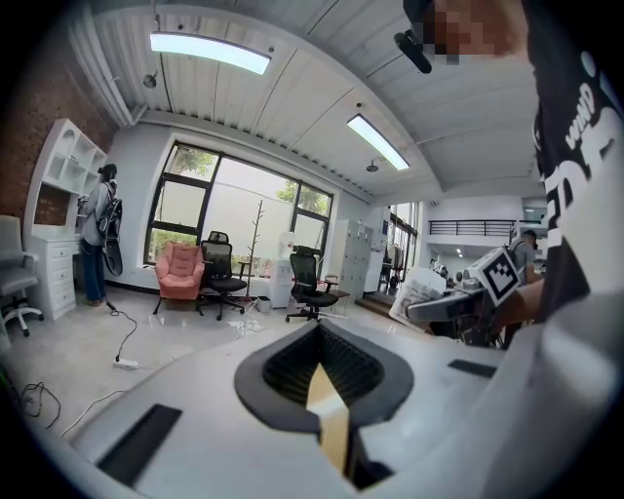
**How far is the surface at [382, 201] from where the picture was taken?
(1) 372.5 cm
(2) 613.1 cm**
(1) 372.5 cm

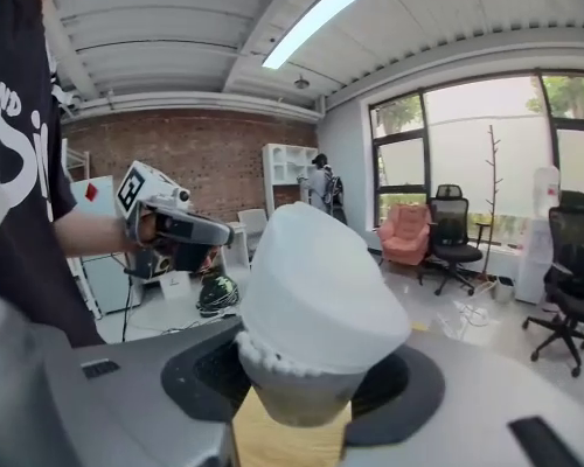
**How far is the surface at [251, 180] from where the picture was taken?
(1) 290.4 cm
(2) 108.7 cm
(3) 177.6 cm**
(1) 290.4 cm

